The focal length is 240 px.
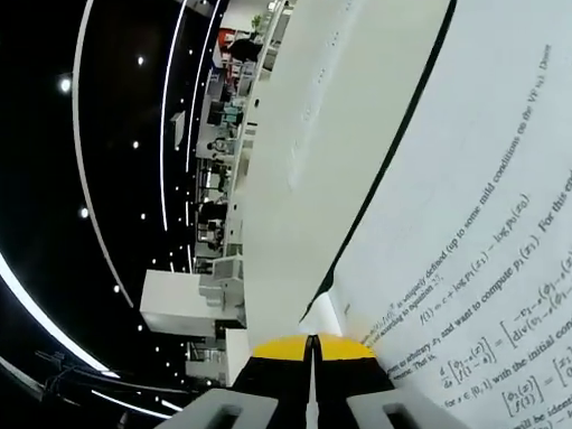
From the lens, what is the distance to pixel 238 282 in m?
3.273

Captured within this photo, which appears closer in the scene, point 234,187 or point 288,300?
point 288,300

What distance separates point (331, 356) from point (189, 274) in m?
4.846

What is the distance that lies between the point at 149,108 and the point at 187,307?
384.3cm

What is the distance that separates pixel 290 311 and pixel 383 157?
17.4 cm

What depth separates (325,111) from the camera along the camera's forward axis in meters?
0.187

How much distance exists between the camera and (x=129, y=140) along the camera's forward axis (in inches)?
130.95

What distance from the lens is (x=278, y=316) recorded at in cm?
26.4

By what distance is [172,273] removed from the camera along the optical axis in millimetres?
4346

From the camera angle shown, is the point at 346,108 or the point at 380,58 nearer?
the point at 380,58

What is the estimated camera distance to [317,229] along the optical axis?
0.577ft

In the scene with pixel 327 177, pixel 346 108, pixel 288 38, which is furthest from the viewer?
pixel 288 38

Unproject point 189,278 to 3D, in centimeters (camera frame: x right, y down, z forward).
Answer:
(-193.1, 122.5, 430.2)

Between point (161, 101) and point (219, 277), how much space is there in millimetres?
3783

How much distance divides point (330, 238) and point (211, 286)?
3643 millimetres

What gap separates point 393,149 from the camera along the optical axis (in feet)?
0.320

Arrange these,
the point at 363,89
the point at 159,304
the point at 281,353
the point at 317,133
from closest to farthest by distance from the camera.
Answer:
the point at 281,353 < the point at 363,89 < the point at 317,133 < the point at 159,304

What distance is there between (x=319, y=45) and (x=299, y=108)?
0.085 m

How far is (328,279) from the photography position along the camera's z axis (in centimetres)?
14.8

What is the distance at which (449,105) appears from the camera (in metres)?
0.064

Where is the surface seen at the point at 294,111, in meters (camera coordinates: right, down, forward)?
(0.010, -0.136, 0.291)

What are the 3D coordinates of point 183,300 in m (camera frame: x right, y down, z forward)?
(-1.948, 1.553, 3.898)

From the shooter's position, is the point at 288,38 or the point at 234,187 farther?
the point at 234,187
